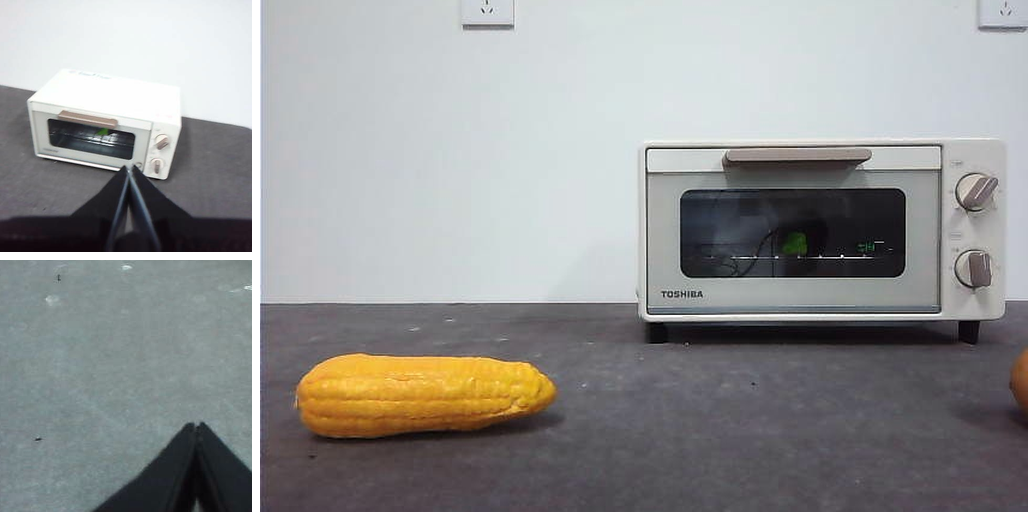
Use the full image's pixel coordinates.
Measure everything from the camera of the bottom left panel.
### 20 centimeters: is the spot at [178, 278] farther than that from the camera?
yes

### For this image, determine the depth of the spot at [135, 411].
~30.8 centimeters

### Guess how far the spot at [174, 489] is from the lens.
~9.0 centimeters

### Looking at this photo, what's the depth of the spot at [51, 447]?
~29.1 centimeters

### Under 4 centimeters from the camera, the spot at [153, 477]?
no

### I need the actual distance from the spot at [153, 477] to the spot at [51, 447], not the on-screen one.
~20.3 centimeters

